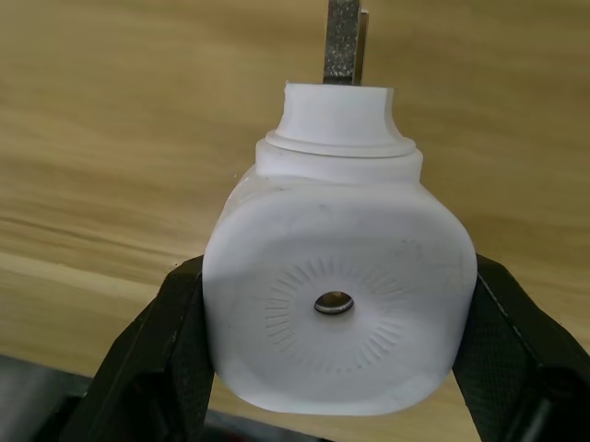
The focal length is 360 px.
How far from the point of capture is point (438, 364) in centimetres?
8.0

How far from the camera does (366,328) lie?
7.8 cm

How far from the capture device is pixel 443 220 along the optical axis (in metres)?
0.069

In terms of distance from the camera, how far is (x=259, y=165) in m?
0.078

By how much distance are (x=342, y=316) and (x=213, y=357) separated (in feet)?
0.098

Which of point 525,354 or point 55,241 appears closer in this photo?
point 525,354

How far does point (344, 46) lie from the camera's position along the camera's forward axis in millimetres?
75

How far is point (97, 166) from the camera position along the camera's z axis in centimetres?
15.3

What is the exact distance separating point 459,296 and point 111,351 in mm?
67

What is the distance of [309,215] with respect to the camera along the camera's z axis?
6.7 centimetres

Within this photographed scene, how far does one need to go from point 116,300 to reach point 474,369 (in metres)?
0.164

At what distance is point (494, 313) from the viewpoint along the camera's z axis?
0.069 meters

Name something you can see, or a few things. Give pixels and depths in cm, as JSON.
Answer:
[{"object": "heater", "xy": [336, 308], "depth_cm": 7.9}]

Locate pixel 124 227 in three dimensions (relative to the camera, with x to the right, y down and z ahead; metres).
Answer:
(-0.077, 0.003, 0.163)

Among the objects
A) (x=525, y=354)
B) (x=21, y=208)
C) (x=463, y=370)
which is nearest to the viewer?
(x=525, y=354)

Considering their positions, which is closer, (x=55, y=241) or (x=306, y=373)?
(x=306, y=373)

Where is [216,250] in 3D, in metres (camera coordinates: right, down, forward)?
(-0.015, 0.006, 0.071)

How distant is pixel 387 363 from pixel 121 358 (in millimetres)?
55
